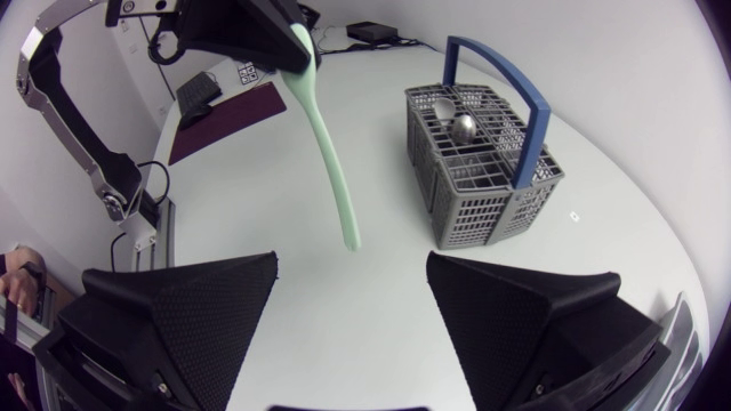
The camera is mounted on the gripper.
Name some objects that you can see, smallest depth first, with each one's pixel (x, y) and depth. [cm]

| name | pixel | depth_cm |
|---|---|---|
| gray cutlery basket | [490, 190] | 22.3 |
| metal spoon | [463, 131] | 26.0 |
| metal spoon | [444, 110] | 30.0 |
| dark red mat | [229, 117] | 64.8 |
| black computer mouse | [194, 115] | 65.6 |
| black keyboard | [200, 90] | 80.9 |
| black box | [369, 32] | 87.6 |

